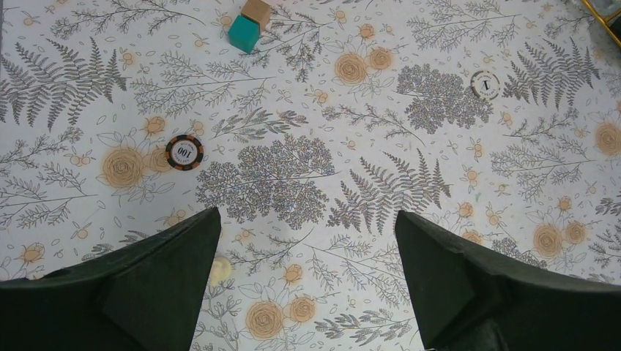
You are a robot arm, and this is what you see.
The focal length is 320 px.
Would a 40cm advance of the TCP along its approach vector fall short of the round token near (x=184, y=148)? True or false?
False.

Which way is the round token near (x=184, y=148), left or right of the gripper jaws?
Left.

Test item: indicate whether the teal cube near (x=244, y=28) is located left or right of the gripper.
Left.

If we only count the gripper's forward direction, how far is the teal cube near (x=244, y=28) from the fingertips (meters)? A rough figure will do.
0.26m.

